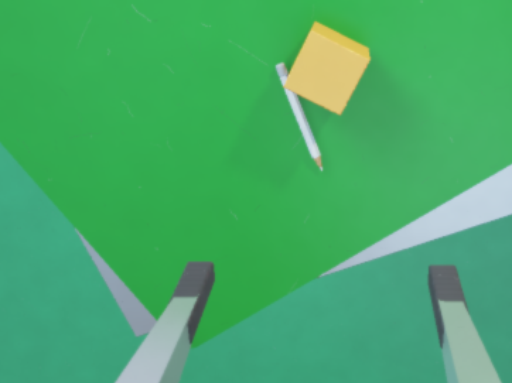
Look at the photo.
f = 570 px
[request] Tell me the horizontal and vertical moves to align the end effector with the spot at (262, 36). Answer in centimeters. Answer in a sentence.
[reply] Adjust 6.9 centimetres to the left and 0.8 centimetres up.
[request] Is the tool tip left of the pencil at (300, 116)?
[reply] No.
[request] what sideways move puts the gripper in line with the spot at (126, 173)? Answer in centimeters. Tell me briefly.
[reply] Looks like 20.2 centimetres to the left.
